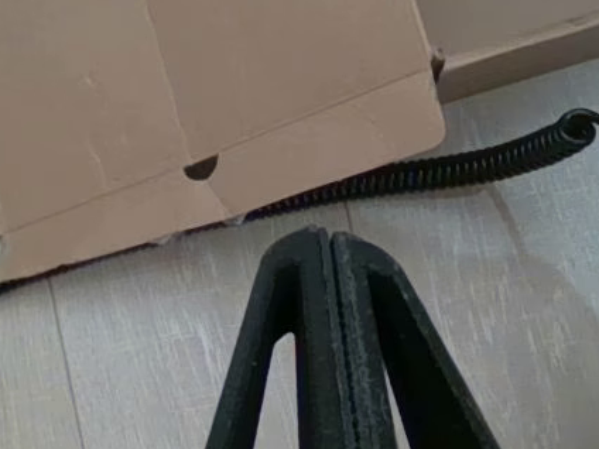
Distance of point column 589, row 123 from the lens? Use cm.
Estimated at 53.3 cm.
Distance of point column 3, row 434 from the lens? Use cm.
Estimated at 63.5 cm.
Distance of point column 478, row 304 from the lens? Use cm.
Estimated at 63.0 cm.
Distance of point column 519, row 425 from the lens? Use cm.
Estimated at 61.9 cm.
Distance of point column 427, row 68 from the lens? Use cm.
Estimated at 51.7 cm.
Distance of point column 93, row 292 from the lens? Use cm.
Estimated at 64.1 cm.
